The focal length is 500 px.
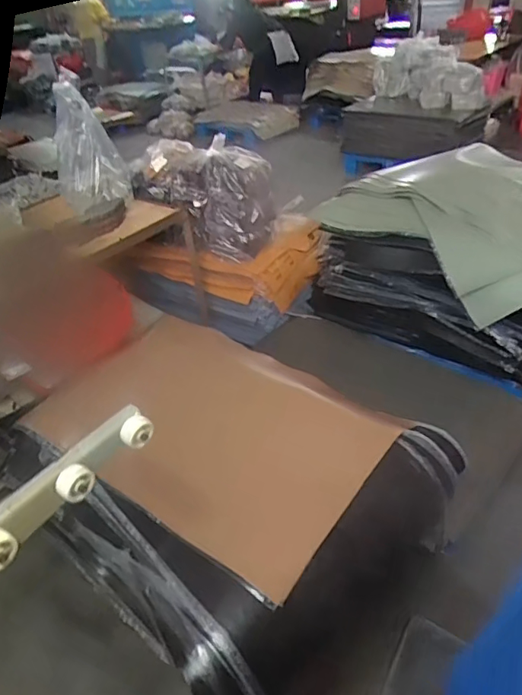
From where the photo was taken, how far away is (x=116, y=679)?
122.8 centimetres

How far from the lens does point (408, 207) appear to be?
1688 mm

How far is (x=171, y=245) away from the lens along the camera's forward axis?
6.625ft

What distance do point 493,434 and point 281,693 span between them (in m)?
1.012

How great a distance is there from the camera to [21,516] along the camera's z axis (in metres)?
0.596

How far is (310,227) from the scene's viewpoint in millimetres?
2006

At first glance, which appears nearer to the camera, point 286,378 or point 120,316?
point 286,378

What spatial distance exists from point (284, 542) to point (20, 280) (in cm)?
120.6

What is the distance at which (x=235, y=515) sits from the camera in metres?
1.023

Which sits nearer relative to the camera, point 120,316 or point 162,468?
point 162,468

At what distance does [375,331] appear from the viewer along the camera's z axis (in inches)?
81.27

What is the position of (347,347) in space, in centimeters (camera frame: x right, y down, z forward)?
(35.2, -0.2, 205.6)

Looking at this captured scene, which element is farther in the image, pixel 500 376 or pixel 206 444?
pixel 500 376

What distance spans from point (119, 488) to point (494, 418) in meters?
1.200

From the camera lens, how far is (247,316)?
2091mm

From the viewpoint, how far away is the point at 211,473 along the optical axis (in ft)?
3.786

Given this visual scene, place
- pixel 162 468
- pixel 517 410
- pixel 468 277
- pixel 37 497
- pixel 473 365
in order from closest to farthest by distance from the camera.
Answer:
pixel 37 497, pixel 162 468, pixel 468 277, pixel 517 410, pixel 473 365

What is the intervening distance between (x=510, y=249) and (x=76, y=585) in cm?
153.6

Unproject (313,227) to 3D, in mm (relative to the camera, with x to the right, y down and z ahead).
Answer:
(206, -474, 1995)

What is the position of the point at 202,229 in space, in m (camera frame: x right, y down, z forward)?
(-0.229, -0.459, 1.959)

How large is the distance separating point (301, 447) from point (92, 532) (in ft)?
1.557

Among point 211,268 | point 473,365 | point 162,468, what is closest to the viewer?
point 162,468

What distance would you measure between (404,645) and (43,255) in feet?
4.849
